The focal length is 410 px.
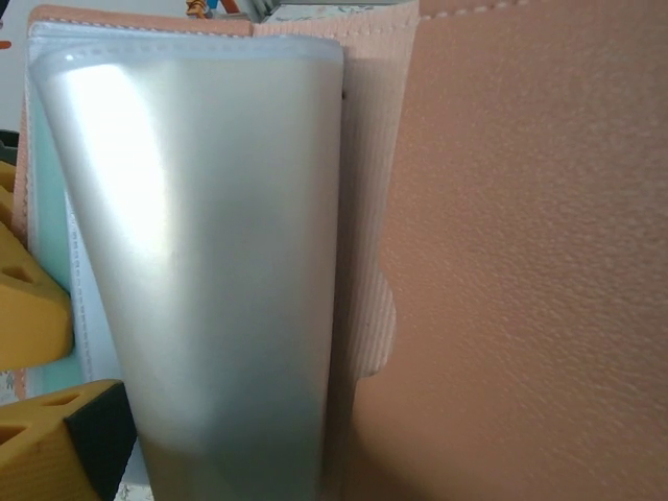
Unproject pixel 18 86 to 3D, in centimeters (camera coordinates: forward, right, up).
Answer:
(54.5, -42.3, 21.9)

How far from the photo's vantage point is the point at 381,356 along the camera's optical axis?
79 millimetres

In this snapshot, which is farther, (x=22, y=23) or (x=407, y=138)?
(x=22, y=23)

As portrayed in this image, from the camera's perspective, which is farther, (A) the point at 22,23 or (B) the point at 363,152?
(A) the point at 22,23

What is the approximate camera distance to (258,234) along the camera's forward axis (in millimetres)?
68

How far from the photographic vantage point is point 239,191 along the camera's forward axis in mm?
65

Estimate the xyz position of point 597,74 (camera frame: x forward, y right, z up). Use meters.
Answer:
(0.052, 0.034, 0.022)

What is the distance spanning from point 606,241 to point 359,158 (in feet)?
0.142

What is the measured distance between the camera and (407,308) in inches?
2.83

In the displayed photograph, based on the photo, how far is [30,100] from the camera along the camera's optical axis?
86 mm

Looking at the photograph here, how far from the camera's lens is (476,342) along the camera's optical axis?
6.4cm

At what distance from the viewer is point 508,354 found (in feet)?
0.200

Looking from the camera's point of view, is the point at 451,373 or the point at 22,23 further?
the point at 22,23

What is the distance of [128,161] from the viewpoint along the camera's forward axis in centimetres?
6.2

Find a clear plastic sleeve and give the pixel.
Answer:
(210,271)

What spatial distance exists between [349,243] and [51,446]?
0.063m

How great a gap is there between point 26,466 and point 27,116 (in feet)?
0.229
